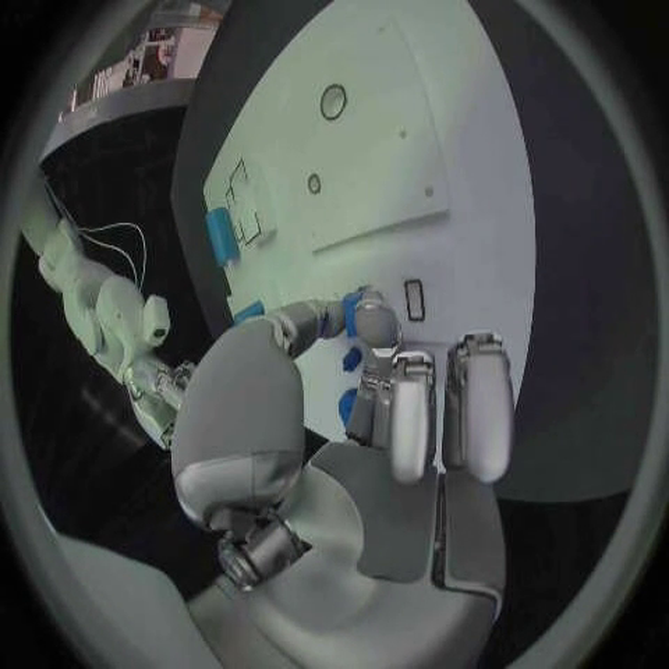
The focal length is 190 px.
Estimate how far from the lens point x=354, y=278 is. Answer in cm. Digits only.
14.5

What's the distance to point x=457, y=197 from the camera position, in cm? Digits only.
8.6

Report the depth value at point x=428, y=291. Answer in cm. Digits only.
11.6

